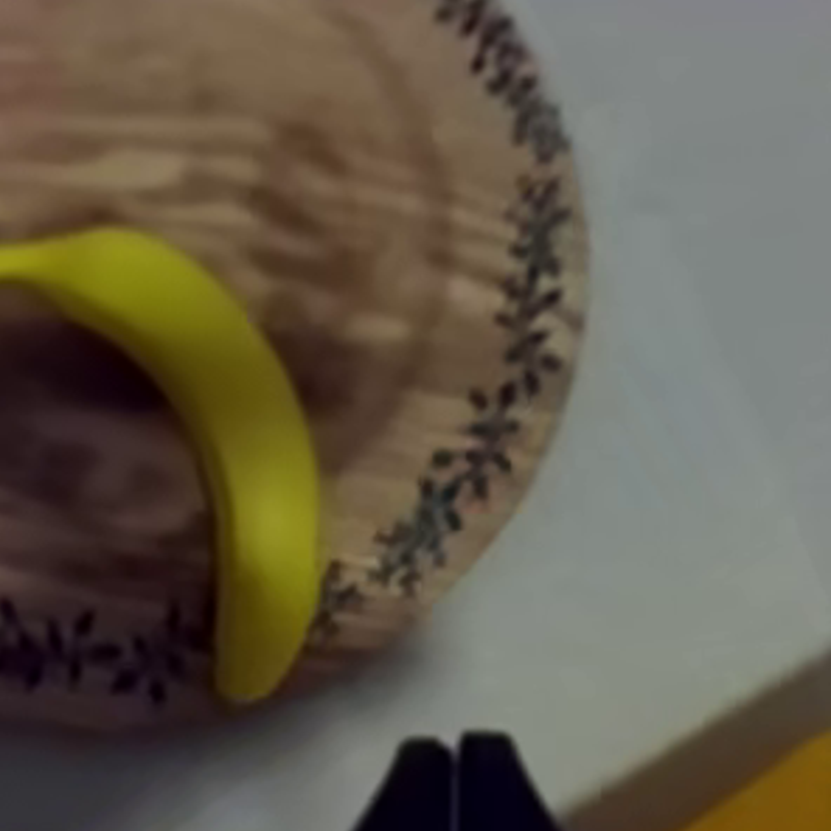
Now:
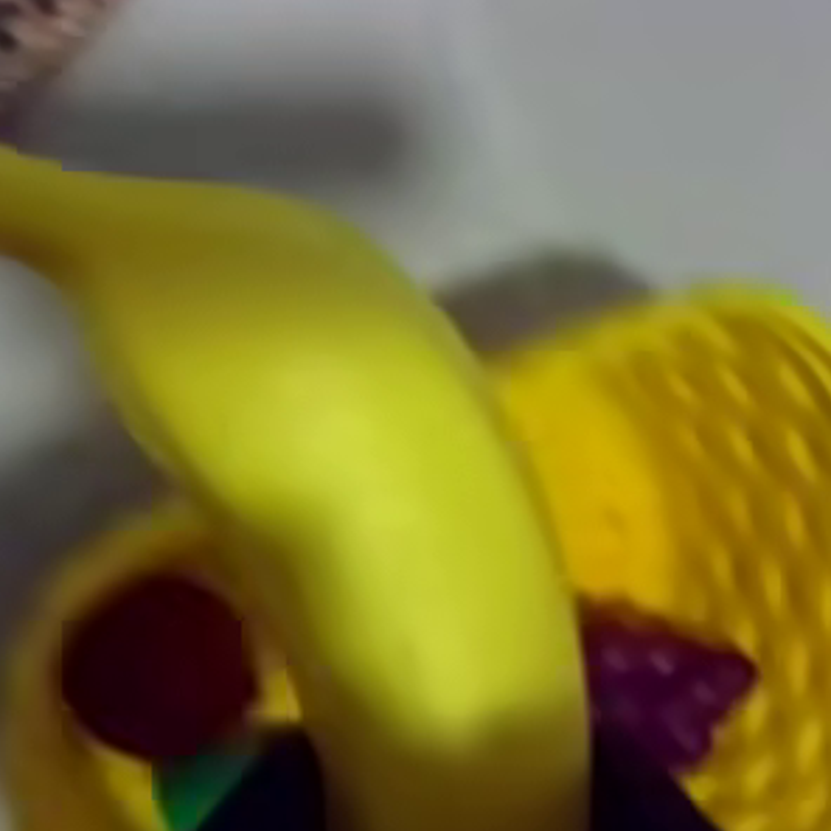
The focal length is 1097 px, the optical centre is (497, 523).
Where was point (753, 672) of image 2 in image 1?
out of view
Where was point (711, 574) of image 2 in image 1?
out of view
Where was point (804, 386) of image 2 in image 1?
out of view
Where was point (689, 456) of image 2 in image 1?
out of view
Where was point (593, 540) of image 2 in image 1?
out of view
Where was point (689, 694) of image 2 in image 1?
out of view
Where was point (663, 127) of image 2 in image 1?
out of view
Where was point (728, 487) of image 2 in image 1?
out of view
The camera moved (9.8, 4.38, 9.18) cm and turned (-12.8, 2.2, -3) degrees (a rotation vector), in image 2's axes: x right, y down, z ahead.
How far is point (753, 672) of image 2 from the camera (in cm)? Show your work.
In image 1: out of view, so can't triangulate
Depth ~ 31.9 cm
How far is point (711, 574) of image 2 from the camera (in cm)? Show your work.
In image 1: out of view, so can't triangulate
Depth ~ 33.4 cm
